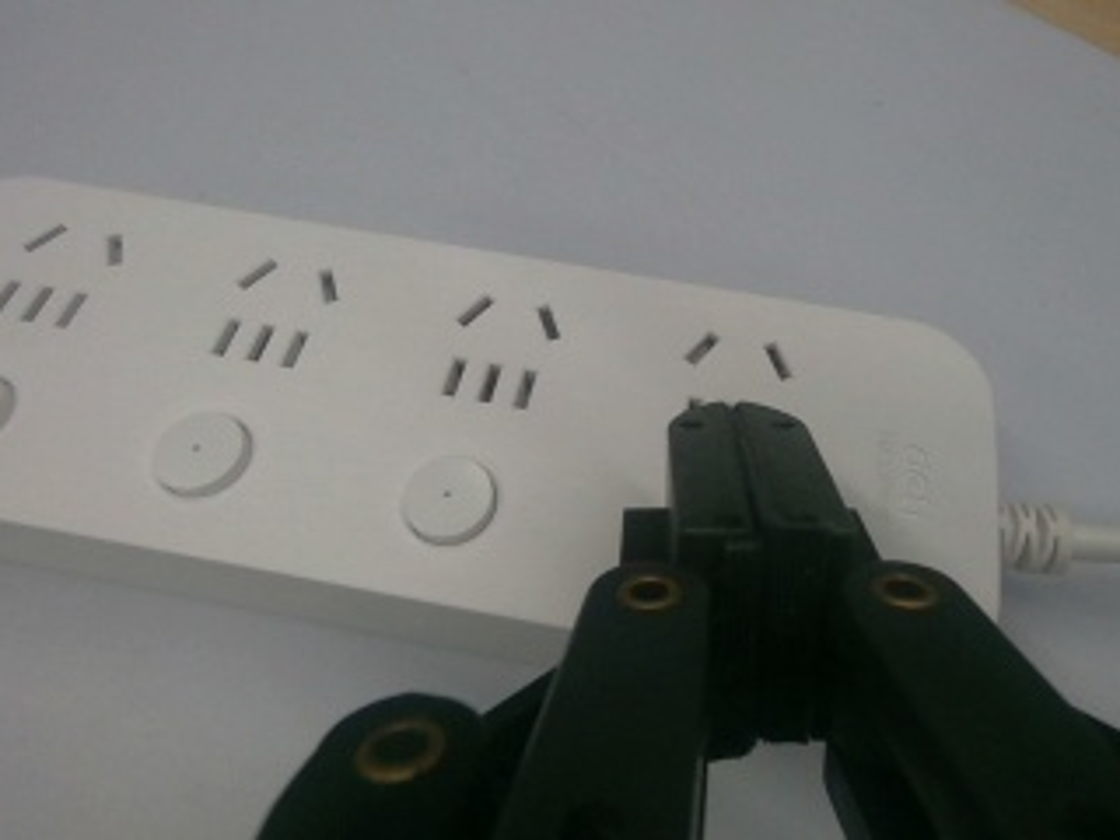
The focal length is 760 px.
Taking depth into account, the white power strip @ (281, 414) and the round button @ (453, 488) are 33 millimetres apart.
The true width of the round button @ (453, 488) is 14 millimetres.
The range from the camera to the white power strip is 128 millimetres.
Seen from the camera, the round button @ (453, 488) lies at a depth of 122 millimetres.
